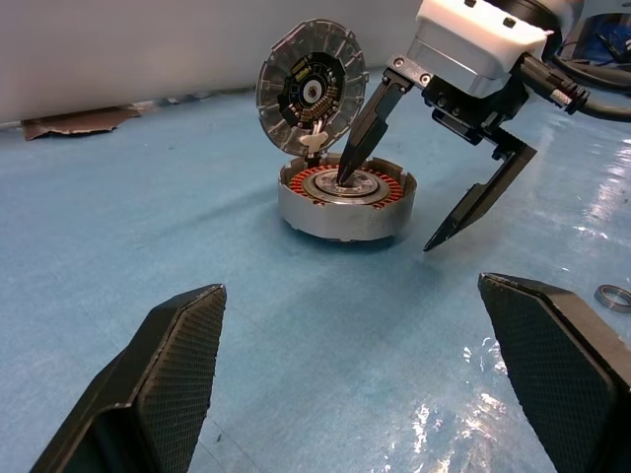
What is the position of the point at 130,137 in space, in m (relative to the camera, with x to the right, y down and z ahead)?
(-0.197, -0.112, 0.397)

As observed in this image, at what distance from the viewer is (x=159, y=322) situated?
0.08 metres

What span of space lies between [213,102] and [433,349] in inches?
17.94

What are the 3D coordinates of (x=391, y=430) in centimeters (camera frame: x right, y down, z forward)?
(2.9, 7.4, 15.4)

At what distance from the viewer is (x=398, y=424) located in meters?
0.16

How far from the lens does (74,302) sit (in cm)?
19.9

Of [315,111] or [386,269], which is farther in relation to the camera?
[315,111]

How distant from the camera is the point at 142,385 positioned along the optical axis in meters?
0.06

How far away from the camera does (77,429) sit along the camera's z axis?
0.188 feet

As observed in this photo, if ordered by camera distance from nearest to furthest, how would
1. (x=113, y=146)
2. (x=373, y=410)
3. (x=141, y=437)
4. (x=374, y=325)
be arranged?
(x=141, y=437), (x=373, y=410), (x=374, y=325), (x=113, y=146)

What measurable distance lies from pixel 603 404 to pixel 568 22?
20.9 centimetres

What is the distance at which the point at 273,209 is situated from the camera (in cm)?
29.4

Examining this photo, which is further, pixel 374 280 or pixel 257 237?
pixel 257 237

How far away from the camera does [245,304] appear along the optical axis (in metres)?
0.21

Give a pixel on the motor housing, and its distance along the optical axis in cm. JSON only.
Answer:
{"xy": [340, 211], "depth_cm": 23.4}

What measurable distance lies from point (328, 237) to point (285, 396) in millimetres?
107

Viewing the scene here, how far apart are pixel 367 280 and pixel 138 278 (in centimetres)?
13.2

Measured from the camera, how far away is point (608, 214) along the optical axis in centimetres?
32.8
